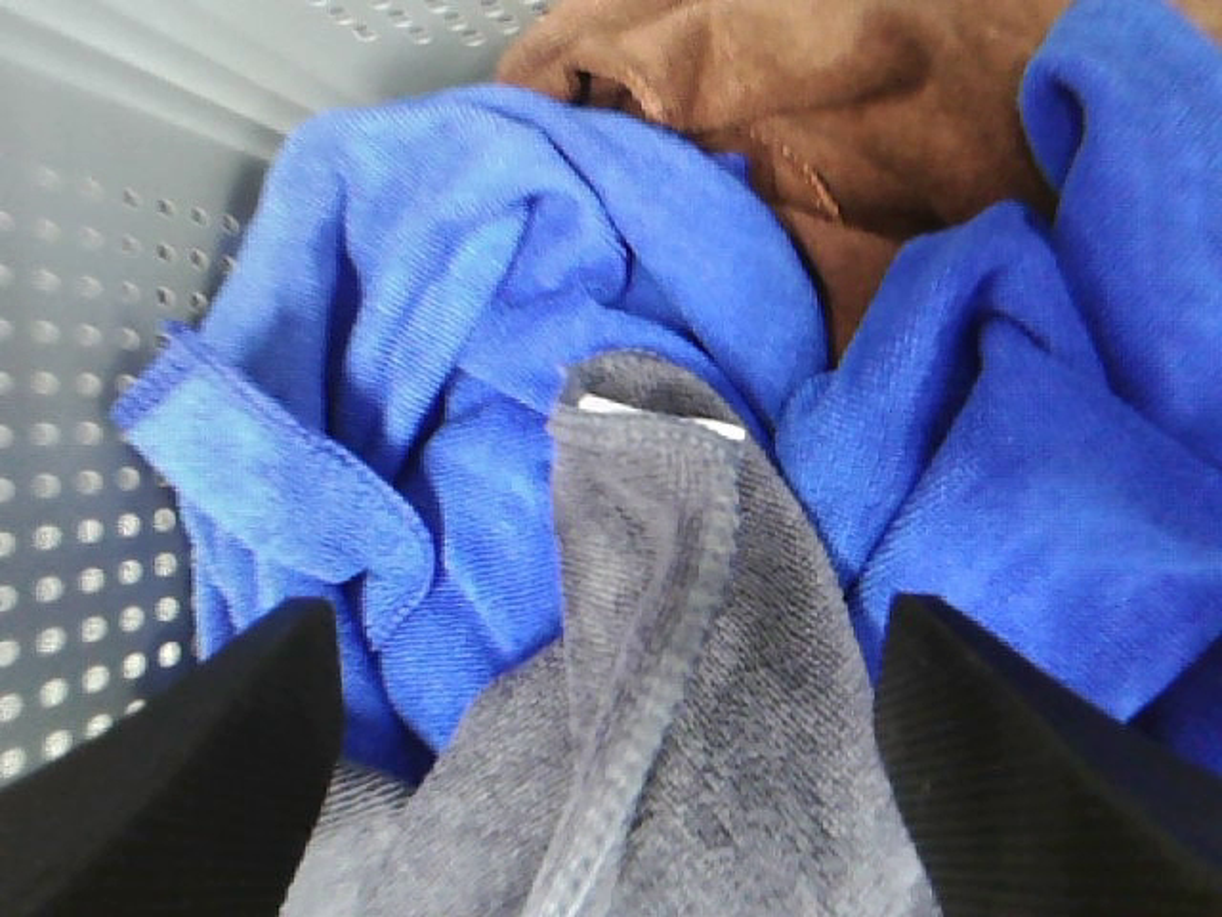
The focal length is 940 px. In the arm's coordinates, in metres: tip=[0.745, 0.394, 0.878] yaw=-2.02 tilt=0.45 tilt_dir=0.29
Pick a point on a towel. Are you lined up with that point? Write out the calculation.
Towel: pixel (669, 652)
Spot straight below the gripper: (636, 635)
Error right in the image: about 0.005 m
Error up in the image: about -0.001 m
Image right, in the arm's axes = (cos(yaw), sin(yaw)) = (cos(-2.02), sin(-2.02)) = (-0.434, -0.901)
Image up, in the arm's axes = (-sin(yaw), cos(yaw)) = (0.901, -0.434)
Move = error right * image right + error up * image up = 0.005 * (-0.434, -0.901) + (-0.001) * (0.901, -0.434) = (-0.003, -0.004) m
New position = tip + move = (0.745, 0.394) + (-0.003, -0.004) = (0.742, 0.390) m
Length of the move = sqrt((-0.003)^2 + (-0.004)^2) = 0.005 m
Lined up (within 0.02 m)? 0.005 < 0.02, so yes
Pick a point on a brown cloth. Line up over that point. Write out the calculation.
Brown cloth: pixel (841, 98)
Spot straight below the gripper: (636, 635)
Error right in the image: about 0.020 m
Error up in the image: about 0.103 m
Image right, in the arm's axes = (cos(yaw), sin(yaw)) = (cos(-2.02), sin(-2.02)) = (-0.434, -0.901)
Image up, in the arm's axes = (-sin(yaw), cos(yaw)) = (0.901, -0.434)
Move = error right * image right + error up * image up = 0.020 * (-0.434, -0.901) + 0.103 * (0.901, -0.434) = (0.084, -0.063) m
New position = tip + move = (0.745, 0.394) + (0.084, -0.063) = (0.829, 0.331) m
Length of the move = sqrt(0.084^2 + (-0.063)^2) = 0.105 m
Lined up to begin with (within 0.02 m)? 0.105 >= 0.02, so no
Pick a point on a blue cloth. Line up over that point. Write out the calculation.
Blue cloth: pixel (442, 289)
Spot straight below the gripper: (636, 635)
Error right in the image: about -0.060 m
Error up in the image: about 0.056 m
Image right, in the arm's axes = (cos(yaw), sin(yaw)) = (cos(-2.02), sin(-2.02)) = (-0.434, -0.901)
Image up, in the arm's axes = (-sin(yaw), cos(yaw)) = (0.901, -0.434)
Move = error right * image right + error up * image up = -0.060 * (-0.434, -0.901) + 0.056 * (0.901, -0.434) = (0.076, 0.030) m
New position = tip + move = (0.745, 0.394) + (0.076, 0.030) = (0.821, 0.424) m
Length of the move = sqrt(0.076^2 + 0.030^2) = 0.082 m
Lined up to begin with (within 0.02 m)? 0.082 >= 0.02, so no
